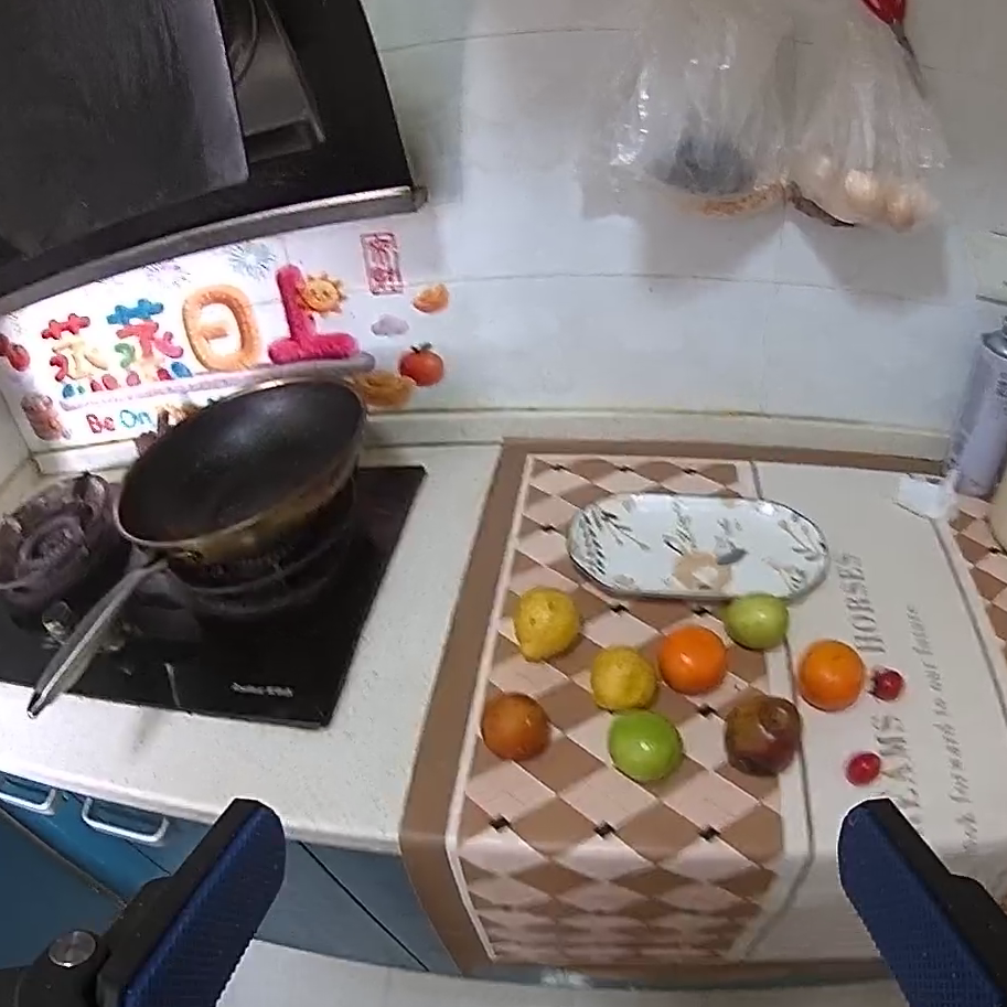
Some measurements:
How far away from the viewer does the yellow pear at pixel (546, 621) sit? Roughly is fine.
60cm

How far away from the viewer does the checkered cloth at pixel (643, 850) sit? Roughly is fine.
50cm

How far away from the viewer does the oval patterned plate at pixel (698, 547) sit? Roughly is fine.
72cm

How far away from the viewer does the lemon at pixel (623, 676) sit? Roughly is fine.
56cm

How far away from the viewer does the dark red apple at pixel (761, 735) sit? Roughly is fine.
51cm

How far away from the viewer does the spray can at pixel (996, 409) sit? Roughly is fine.
68cm

What's the grasp width for the yellow pear at pixel (546, 621)? Roughly is fine.
6cm

